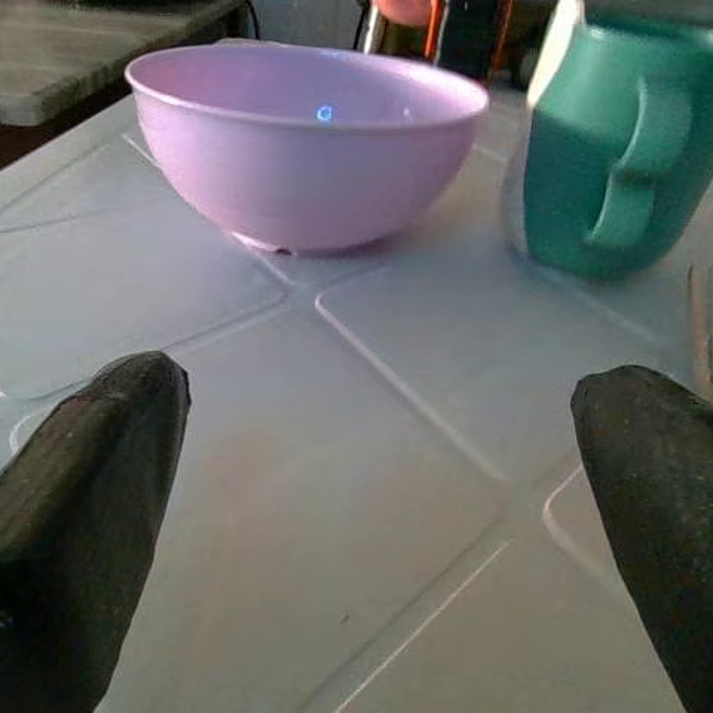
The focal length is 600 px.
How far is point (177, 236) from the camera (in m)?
0.251
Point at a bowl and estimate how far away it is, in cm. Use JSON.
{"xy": [309, 149], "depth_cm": 19.4}
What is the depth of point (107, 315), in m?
0.197
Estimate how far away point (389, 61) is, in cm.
29.7
